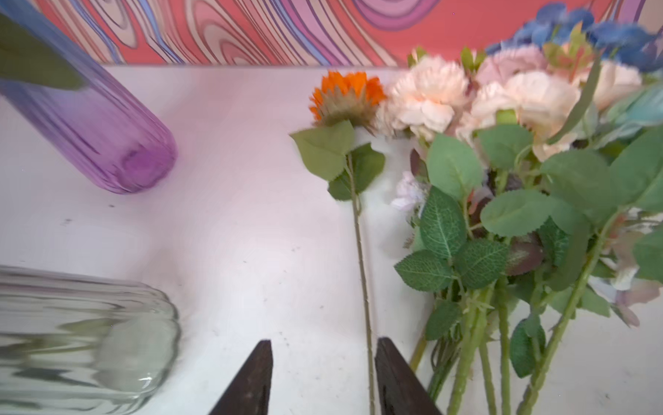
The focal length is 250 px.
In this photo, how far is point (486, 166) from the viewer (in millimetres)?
204

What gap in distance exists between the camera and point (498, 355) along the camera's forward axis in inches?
8.24

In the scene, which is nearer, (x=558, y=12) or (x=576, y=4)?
(x=558, y=12)

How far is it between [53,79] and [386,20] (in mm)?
405

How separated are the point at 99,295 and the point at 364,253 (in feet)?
0.726

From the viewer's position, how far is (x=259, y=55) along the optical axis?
0.454 m

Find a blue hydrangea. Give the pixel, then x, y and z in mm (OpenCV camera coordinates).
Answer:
(598, 30), at (247, -153, 239)

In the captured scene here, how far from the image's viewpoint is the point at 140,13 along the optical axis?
0.425m

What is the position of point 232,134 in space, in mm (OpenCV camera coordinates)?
(-144, -99, 357)

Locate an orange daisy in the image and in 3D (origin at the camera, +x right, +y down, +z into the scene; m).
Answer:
(344,90), at (0.014, -0.125, 0.285)

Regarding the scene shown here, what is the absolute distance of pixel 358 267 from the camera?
253 millimetres

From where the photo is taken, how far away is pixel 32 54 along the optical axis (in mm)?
195

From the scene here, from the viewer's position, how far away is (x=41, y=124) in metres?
0.230

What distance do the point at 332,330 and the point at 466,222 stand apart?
0.143 m

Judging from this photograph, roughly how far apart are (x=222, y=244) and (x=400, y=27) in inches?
15.50

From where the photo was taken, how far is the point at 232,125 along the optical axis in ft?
1.206

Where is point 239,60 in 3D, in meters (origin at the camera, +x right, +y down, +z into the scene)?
(-0.175, -0.260, 0.467)

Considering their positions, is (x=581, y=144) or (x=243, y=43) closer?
(x=581, y=144)

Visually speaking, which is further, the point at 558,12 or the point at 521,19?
the point at 521,19
